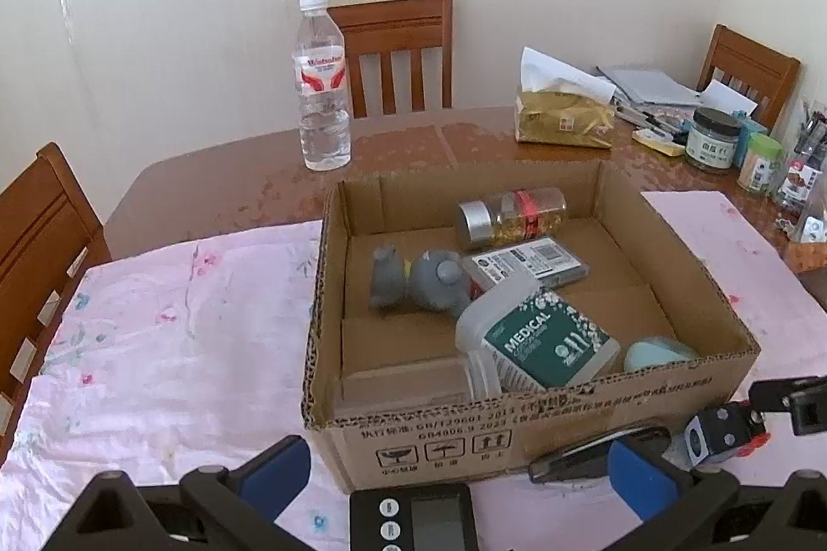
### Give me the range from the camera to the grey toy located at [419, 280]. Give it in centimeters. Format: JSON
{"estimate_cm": 30.3}

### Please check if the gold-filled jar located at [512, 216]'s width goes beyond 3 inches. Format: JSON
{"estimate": false}

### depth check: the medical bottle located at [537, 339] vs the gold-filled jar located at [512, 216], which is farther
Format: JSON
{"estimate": "gold-filled jar"}

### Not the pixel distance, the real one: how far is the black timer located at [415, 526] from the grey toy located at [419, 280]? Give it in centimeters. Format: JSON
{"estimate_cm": 15.5}

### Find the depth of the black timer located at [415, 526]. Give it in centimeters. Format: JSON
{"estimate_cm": 23.2}

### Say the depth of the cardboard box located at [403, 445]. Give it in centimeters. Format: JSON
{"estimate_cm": 21.4}

